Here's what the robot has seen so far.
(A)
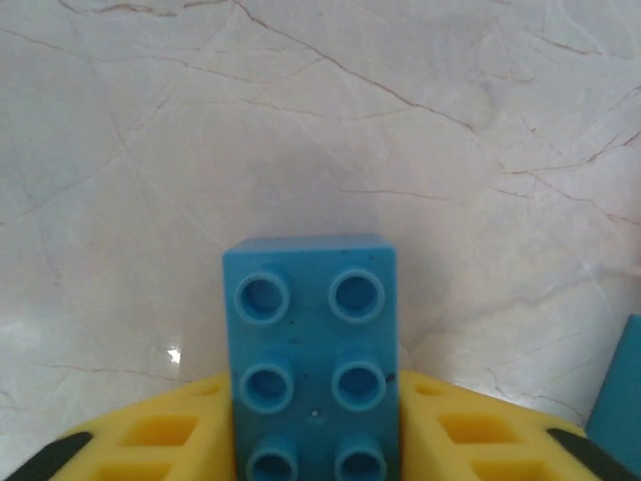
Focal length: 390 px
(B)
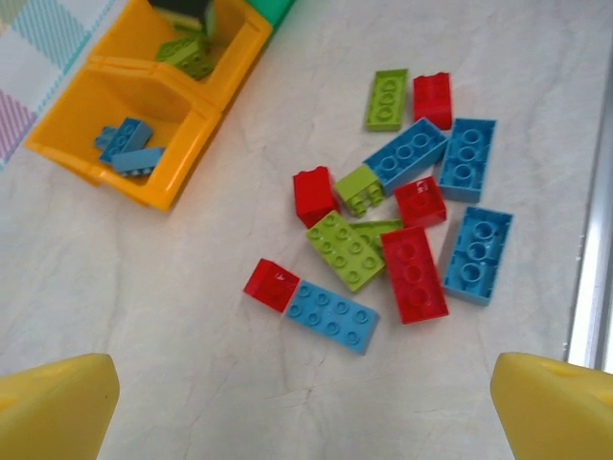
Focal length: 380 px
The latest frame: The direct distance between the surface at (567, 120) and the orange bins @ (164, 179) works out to 35.3 cm.
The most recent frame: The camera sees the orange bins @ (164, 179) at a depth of 36.5 cm.
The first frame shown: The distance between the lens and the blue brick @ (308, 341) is 7.1 cm.
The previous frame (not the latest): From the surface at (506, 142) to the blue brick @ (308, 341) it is 6.1 cm.
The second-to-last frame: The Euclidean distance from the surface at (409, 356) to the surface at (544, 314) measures 3.3 cm.
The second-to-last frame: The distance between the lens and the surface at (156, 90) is 8.4 cm.
